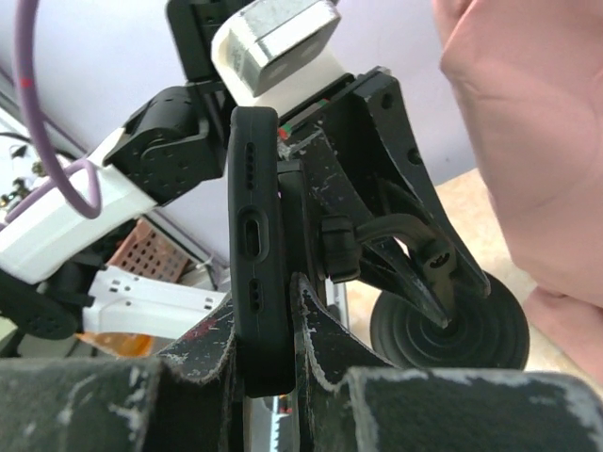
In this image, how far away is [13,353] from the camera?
2015 mm

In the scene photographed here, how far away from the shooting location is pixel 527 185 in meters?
0.271

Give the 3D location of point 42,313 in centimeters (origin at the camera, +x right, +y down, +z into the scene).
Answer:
(-26.6, 8.9, 40.3)

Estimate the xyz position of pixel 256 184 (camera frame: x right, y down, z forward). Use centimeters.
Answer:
(-1.1, -1.1, 10.3)

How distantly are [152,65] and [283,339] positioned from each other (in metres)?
0.593

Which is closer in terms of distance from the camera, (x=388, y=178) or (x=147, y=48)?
(x=388, y=178)

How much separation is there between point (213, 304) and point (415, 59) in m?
0.433

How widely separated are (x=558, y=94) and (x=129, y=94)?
22.23 inches

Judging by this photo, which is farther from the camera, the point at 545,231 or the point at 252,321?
the point at 545,231

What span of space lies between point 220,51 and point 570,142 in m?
0.210

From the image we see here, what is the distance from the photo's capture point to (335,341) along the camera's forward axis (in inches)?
3.38

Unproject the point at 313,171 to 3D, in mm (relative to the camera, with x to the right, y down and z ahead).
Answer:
(6, -27, 200)

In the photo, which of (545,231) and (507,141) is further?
(545,231)

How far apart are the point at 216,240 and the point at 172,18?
2.065ft

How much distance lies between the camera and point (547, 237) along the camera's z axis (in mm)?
303

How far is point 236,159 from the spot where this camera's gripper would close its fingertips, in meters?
0.059

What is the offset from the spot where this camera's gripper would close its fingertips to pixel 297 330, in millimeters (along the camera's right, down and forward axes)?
(9, 3, -53)

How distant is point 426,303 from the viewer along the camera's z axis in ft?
0.699

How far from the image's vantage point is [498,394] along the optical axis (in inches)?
1.32

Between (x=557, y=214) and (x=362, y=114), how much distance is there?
0.170 m

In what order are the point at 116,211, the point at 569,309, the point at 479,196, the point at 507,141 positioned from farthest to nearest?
the point at 479,196
the point at 569,309
the point at 116,211
the point at 507,141

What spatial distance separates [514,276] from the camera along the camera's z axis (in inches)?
19.63

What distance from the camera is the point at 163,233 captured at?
2.594ft

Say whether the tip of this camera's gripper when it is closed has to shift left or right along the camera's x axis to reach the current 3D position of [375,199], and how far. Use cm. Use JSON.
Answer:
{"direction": "right", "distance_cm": 5.4}

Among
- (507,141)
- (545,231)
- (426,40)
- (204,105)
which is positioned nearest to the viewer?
(507,141)

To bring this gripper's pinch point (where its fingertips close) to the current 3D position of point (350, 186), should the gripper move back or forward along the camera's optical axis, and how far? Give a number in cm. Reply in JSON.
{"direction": "forward", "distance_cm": 6.0}

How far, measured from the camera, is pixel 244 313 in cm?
9.4
